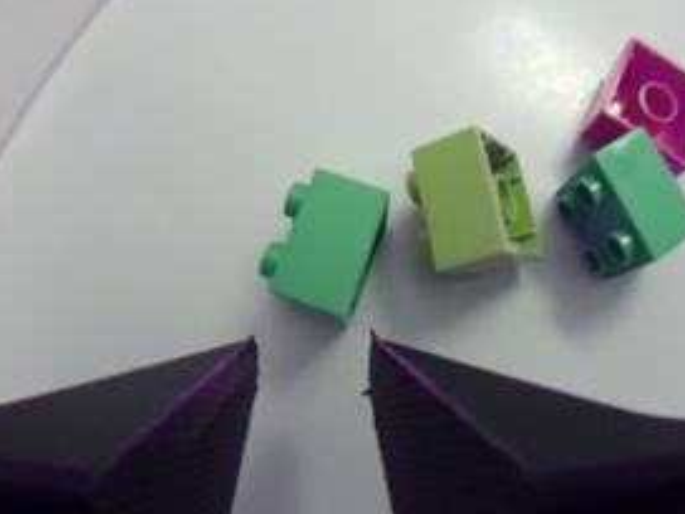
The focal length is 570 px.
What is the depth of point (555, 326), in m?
0.149
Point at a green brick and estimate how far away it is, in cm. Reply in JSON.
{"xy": [316, 265], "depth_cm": 12.9}
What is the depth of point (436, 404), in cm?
7.2
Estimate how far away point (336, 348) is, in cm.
15.3
